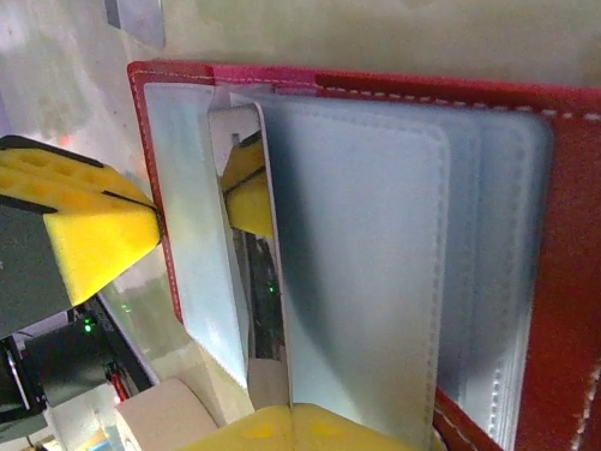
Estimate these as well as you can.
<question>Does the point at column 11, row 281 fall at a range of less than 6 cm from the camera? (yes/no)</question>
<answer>no</answer>
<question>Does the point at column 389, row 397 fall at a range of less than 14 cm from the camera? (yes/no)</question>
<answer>yes</answer>
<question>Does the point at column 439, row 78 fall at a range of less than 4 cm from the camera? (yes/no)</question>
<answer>no</answer>
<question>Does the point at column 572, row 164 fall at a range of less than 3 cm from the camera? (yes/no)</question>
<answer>no</answer>
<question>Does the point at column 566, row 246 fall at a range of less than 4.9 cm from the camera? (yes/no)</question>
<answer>no</answer>
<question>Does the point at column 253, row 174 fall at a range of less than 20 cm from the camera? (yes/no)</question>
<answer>yes</answer>
